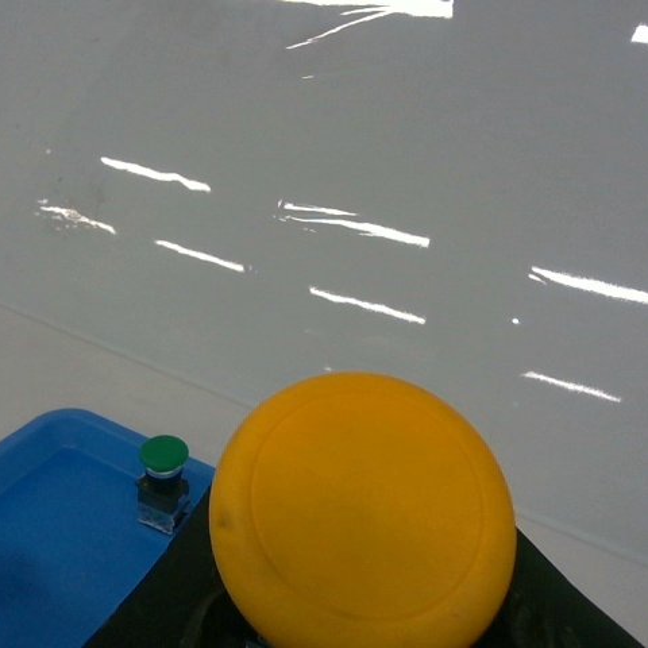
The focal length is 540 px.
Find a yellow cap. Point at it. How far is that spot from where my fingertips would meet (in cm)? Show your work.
Where the fingertips would meet: at (333, 453), depth ≈ 10.1 cm
Yellow cap: at (363, 520), depth ≈ 6.2 cm
Forward = object depth − fingertip depth = 6.2 − 10.1 = -3.9 cm
Right of the fingertips ≈ 0.0 cm
Down from the fingertips ≈ -0.1 cm
Distance = √(forward² + right² + down²) = √((-3.9)² + 0.0² + (-0.1)²) = 3.9 cm
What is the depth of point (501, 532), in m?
0.064
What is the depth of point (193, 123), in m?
0.660
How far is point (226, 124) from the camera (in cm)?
64.4
